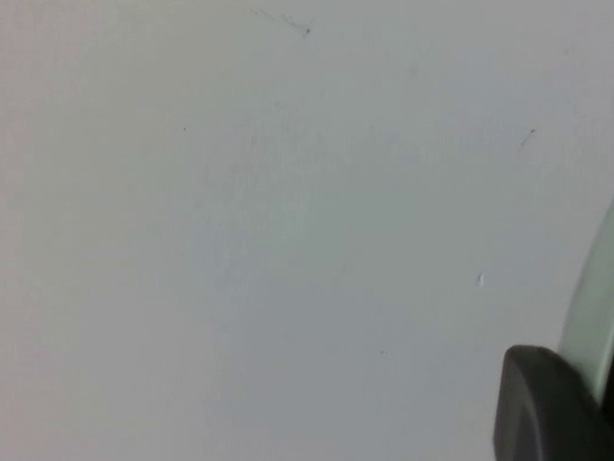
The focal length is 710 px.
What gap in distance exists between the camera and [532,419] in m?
0.094

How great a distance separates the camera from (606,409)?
95 millimetres

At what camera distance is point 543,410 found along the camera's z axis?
0.091 metres

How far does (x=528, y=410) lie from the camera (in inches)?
3.80

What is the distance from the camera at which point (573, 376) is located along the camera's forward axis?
0.100 m
